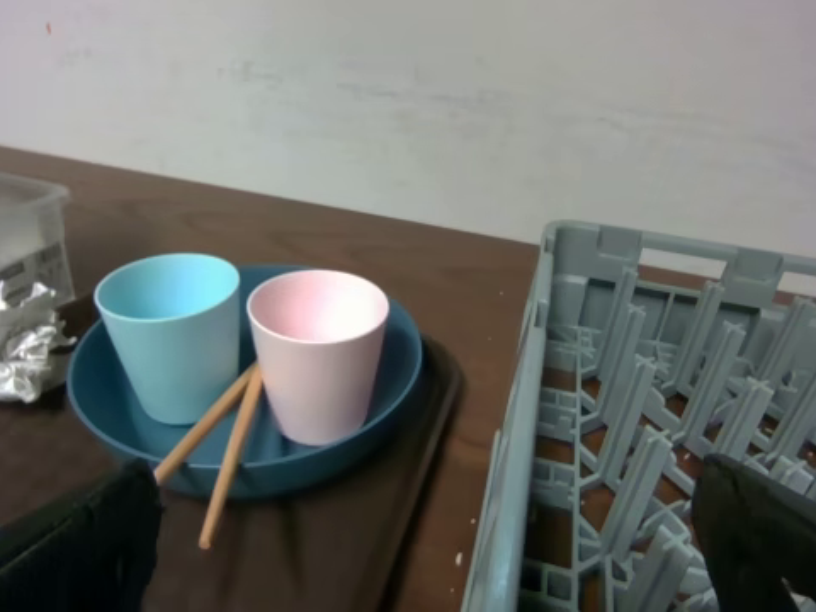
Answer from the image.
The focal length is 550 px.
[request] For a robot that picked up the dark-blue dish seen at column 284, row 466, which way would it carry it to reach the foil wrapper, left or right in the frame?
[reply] left
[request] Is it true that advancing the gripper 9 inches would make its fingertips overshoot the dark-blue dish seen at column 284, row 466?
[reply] Yes.
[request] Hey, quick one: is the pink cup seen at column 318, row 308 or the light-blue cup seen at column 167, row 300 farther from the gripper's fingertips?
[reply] light-blue cup
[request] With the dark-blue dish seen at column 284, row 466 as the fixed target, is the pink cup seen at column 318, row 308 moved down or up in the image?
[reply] down
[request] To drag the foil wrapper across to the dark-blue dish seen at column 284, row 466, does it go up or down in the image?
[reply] down
